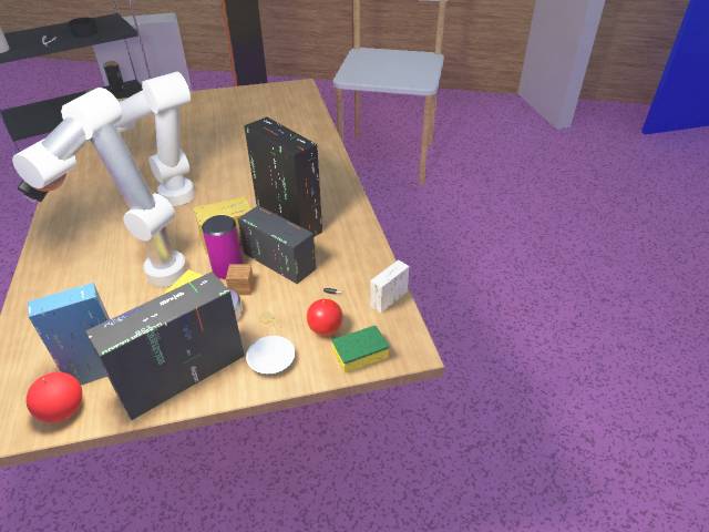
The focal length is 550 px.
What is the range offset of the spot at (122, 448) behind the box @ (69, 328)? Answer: 68.3 centimetres
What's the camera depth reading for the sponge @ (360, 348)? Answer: 95.1 centimetres
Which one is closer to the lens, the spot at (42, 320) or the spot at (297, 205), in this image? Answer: the spot at (42, 320)
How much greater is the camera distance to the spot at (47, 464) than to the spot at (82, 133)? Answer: 58.5 centimetres
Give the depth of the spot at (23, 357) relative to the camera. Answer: 98.3 centimetres
